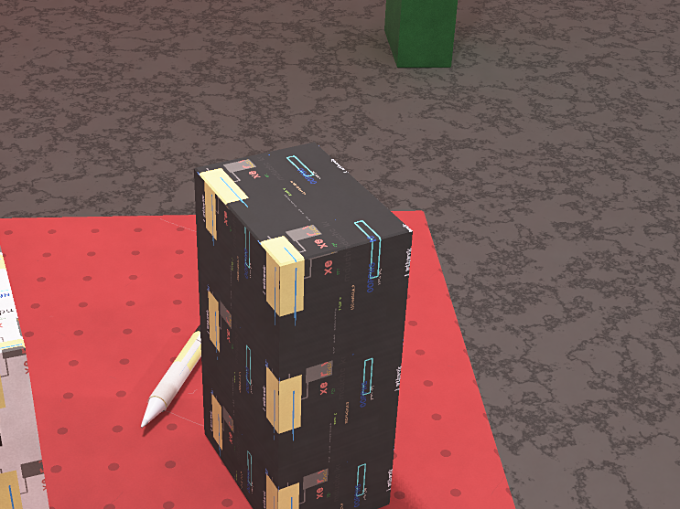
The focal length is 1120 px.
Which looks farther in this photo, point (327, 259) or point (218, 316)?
point (218, 316)

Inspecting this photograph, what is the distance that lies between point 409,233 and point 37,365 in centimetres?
28.0

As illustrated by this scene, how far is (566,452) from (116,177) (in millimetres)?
1275

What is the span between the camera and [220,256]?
51.5 centimetres

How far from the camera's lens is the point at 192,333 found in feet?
2.25

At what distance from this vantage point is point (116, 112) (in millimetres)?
2901

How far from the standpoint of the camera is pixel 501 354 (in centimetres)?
210.4

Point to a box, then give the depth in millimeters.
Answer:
(300, 334), 478 millimeters

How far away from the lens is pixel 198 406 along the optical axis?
24.74 inches

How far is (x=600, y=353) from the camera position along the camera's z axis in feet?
6.95

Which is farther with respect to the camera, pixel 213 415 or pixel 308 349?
pixel 213 415

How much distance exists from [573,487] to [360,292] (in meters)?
1.43

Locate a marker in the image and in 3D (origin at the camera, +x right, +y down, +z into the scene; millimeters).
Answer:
(174, 378), at (-94, 70, 631)

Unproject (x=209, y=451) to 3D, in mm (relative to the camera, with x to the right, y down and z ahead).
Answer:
(-70, 106, 598)

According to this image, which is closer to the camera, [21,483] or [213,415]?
[21,483]

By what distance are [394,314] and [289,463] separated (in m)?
0.09

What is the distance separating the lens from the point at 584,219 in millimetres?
2532

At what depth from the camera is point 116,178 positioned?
2.61m

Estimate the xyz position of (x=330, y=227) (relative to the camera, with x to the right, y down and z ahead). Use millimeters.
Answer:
(-4, -11, 478)
